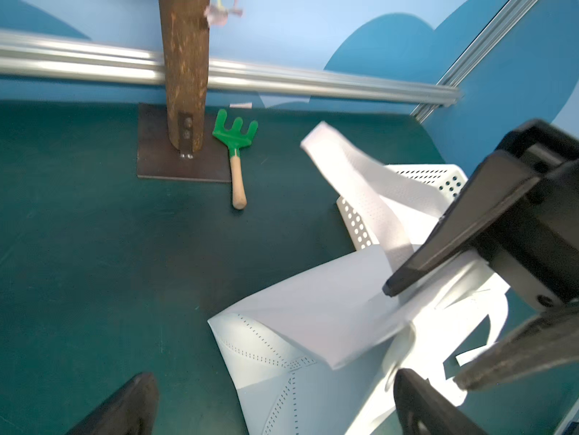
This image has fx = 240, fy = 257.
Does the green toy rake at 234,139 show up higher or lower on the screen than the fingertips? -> The green toy rake at 234,139 is higher in the image.
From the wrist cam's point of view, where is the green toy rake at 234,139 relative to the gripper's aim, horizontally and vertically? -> 0.072 meters left and 0.032 meters up should do it.
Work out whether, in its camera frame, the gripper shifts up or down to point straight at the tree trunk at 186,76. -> Should be up.
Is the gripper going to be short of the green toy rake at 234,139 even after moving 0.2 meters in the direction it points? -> Yep.
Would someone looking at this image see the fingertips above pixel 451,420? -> Yep.
